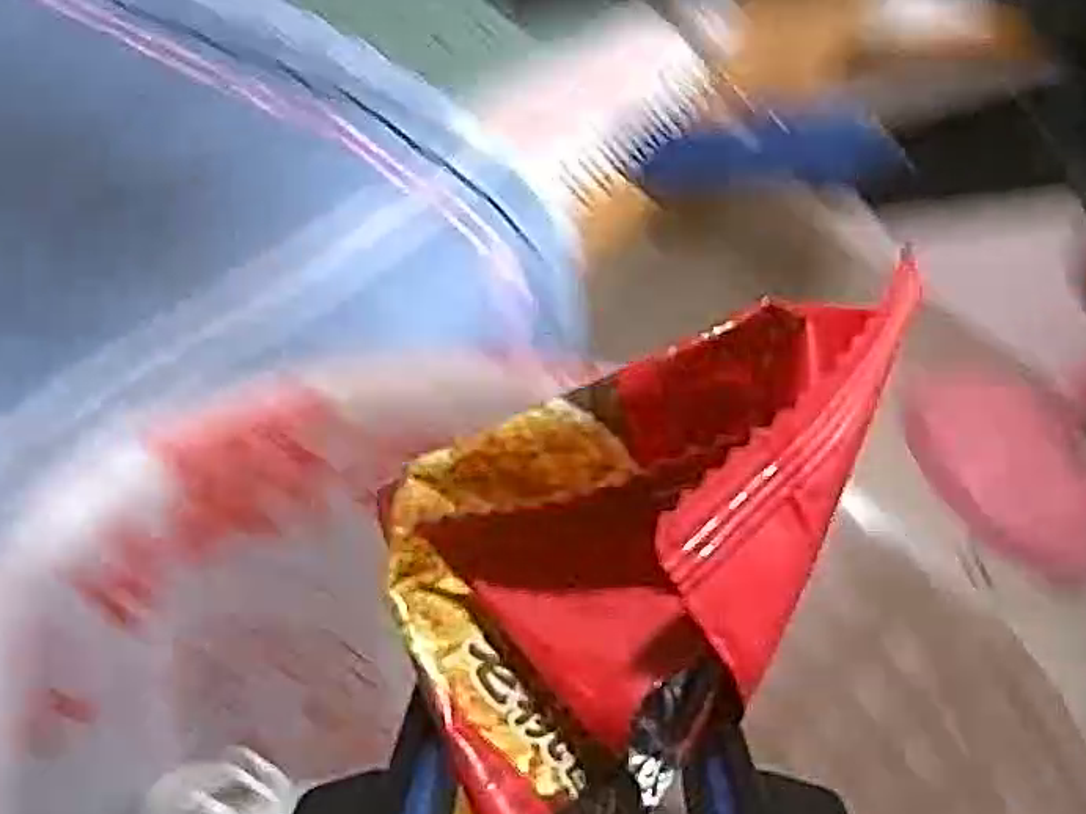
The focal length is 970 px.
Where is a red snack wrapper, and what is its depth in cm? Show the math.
Location: (599, 566)
Endpoints: (617, 371), (758, 684)
Span in pixels = √((758 − 617)² + (684 − 371)²) = 343 px
Actual span ≈ 3.5 cm
Distance = focal length × actual span ÷ span in pixels = 970 × 3.5 ÷ 343 = 9.9 cm
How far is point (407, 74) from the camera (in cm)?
48.3
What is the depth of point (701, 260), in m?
1.365
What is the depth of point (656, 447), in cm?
10.1
